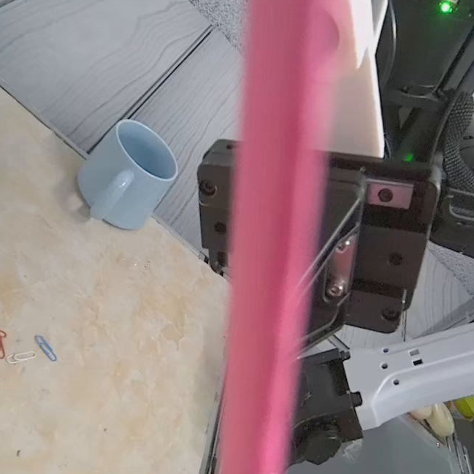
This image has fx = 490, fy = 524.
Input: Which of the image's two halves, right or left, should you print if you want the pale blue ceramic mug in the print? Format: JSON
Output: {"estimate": "left"}
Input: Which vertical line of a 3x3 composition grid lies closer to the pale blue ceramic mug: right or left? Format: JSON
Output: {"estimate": "left"}
